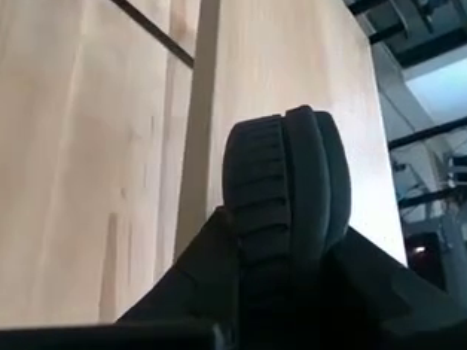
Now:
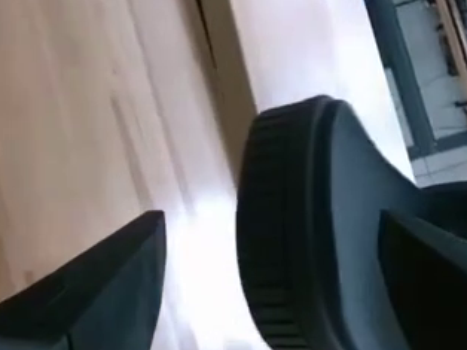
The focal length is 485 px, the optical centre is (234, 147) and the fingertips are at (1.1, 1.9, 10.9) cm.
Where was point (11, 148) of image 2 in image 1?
out of view
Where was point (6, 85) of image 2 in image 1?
[7, 165]
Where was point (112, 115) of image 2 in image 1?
[105, 230]
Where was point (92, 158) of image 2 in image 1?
[63, 261]
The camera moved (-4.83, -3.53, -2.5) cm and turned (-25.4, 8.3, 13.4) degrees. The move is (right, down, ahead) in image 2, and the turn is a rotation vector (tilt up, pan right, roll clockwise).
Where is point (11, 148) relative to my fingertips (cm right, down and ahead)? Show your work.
Same point in image 1: out of view, so can't triangulate
Depth ≈ 25.0 cm
Right of the camera = (x − centre x) × depth ÷ focal length = (11 − 234) × 25.0 ÷ 485 = -11.5 cm
Down from the camera = (y − centre y) × depth ÷ focal length = (148 − 147) × 25.0 ÷ 485 = 0.1 cm
From the fingertips = (right, down, depth) − fingertips = (-11.5, 0.1, 25.0) − (1.1, 1.9, 10.9) = (-12.6, -1.8, 14.1) cm
Between the fingers? no
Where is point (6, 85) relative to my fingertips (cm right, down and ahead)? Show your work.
Same point in image 1: (7, 165)
Lens distortion: small
Without the rotation = (7, 165) rotated by (25.4, -8.3, -13.4) degrees = (-119, 5)
Disparity in x = -119 − 6 = -125 px
Pixels from centre = -119 − 234 = -353 px
Depth = (focal length × move right − pixels from centre × move ahead) ÷ disparity = (485 × (-4.83) − (-353) × (-2.5)) ÷ (-125) = (-2342.55 − 882.5) ÷ (-125) = -3225.05 ÷ (-125) = 25.8 cm
Right of the camera = (x − centre x) × depth ÷ focal length = (6 − 234) × 25.8 ÷ 485 = -12.1 cm
Down from the camera = (y − centre y) × depth ÷ focal length = (85 − 147) × 25.8 ÷ 485 = -3.3 cm
From the fingertips = (right, down, depth) − fingertips = (-12.1, -3.3, 25.8) − (1.1, 1.9, 10.9) = (-13.2, -5.2, 14.9) cm
Between the fingers? no
